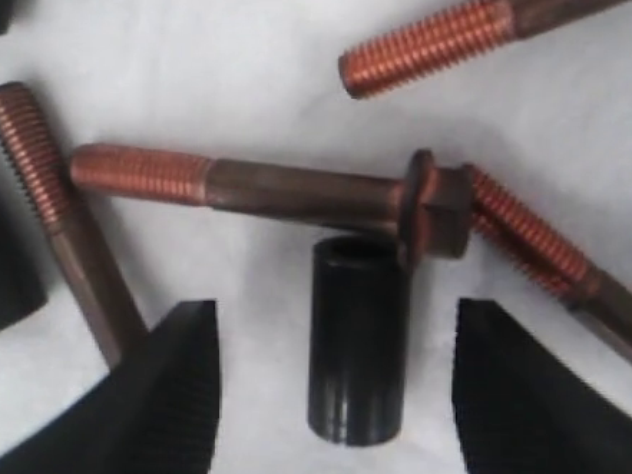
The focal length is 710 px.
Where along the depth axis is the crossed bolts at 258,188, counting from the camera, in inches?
Depth: 4.5 in.
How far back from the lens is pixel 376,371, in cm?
Estimated at 12.0 cm.
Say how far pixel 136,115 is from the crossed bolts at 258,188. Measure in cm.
Roughly 3.2 cm.
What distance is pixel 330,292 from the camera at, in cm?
Roughly 11.6 cm.
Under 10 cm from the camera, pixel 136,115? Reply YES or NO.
NO
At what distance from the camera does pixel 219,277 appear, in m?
0.136 m.
